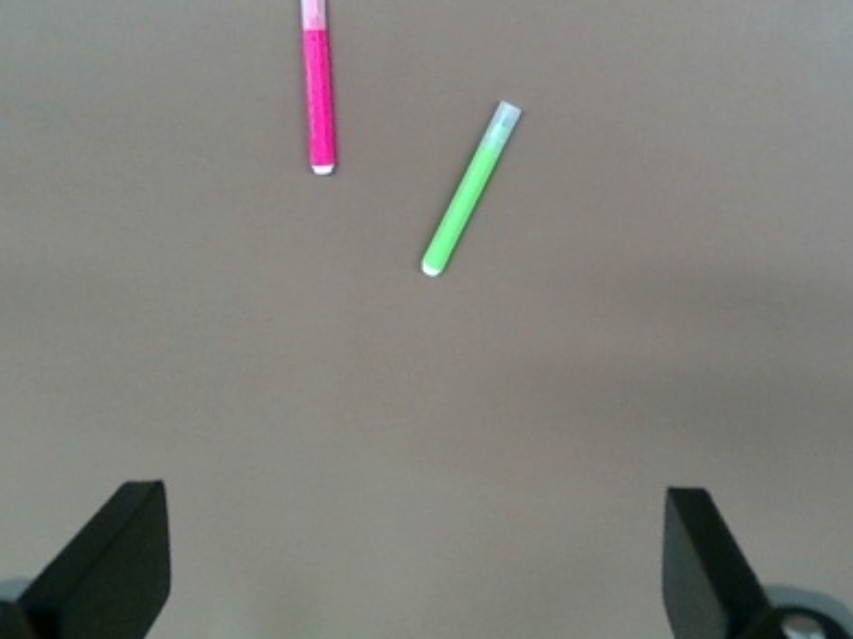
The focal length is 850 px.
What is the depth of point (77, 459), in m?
0.63
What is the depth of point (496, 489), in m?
0.64
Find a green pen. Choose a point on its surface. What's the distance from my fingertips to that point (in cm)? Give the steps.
Where the fingertips would meet: pixel (425, 509), depth ~ 16.4 cm
Green pen: pixel (487, 153), depth ~ 58.5 cm
Forward = object depth - fingertip depth = 58.5 - 16.4 = 42.1 cm
Right of the fingertips ~ 1.5 cm
Down from the fingertips ~ -9.3 cm
Straight-line distance = sqrt(forward**2 + right**2 + down**2) = sqrt(42.1**2 + 1.5**2 + (-9.3)**2) = 43.1 cm
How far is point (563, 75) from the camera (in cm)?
58.0
